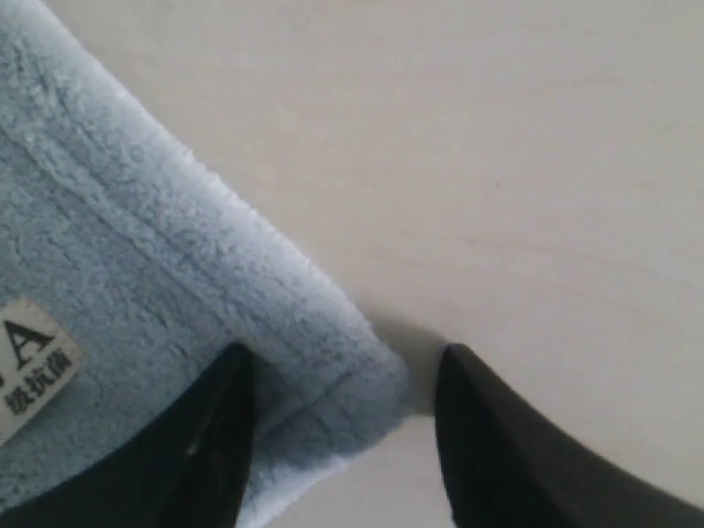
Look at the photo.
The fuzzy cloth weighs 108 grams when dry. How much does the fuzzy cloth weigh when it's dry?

108 grams

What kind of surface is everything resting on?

A pale surface with faint wood-like grain

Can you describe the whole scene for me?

A fuzzy blue-grey cloth lies on a pale, faintly grained surface, with one corner between two dark gripper fingers. A small off-white tag with dark printing is attached to the cloth near the left edge. The rest of the surface in view is empty.

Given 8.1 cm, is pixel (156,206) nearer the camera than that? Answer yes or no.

No.

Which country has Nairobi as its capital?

Kenya

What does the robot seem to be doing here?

Gripping a cloth by its corner

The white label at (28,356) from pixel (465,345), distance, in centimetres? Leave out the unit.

9

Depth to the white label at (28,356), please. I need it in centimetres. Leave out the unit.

11

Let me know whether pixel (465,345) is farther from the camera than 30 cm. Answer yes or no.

No.

